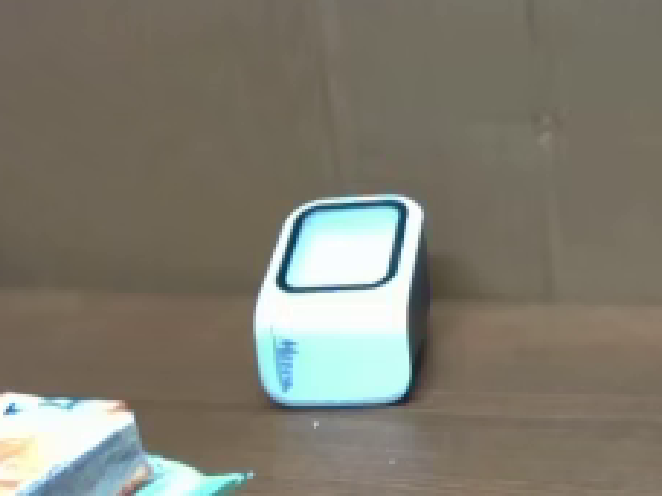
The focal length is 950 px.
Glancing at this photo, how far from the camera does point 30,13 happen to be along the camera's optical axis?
0.757 m

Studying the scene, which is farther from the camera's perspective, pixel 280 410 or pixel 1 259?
pixel 1 259

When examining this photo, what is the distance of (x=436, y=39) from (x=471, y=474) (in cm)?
29.5

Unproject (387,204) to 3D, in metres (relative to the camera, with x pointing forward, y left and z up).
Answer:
(0.596, -0.037, 0.026)

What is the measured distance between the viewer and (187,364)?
25.14 inches

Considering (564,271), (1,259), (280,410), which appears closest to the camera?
(280,410)

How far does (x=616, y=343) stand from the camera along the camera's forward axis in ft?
1.843

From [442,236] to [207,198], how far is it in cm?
18.8

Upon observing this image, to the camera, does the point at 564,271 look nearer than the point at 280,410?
No

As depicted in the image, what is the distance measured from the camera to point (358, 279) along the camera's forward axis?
0.544 metres

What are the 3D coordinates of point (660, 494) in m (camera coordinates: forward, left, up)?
(0.408, -0.151, -0.113)

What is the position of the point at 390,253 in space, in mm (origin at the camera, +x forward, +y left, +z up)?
(555, -36, -4)

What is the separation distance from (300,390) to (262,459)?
2.19 inches

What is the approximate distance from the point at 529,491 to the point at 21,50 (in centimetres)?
54.0

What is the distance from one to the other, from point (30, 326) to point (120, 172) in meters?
0.136

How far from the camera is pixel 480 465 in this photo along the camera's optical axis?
45.9 centimetres

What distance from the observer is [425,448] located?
0.484 m

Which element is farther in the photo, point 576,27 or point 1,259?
point 1,259

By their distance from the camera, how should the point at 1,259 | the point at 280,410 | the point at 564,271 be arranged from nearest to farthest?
1. the point at 280,410
2. the point at 564,271
3. the point at 1,259

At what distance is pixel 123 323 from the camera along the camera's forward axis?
73.0 cm

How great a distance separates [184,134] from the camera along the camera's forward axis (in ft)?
2.396

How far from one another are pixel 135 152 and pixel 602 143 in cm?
35.9

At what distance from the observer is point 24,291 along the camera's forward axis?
2.735 ft
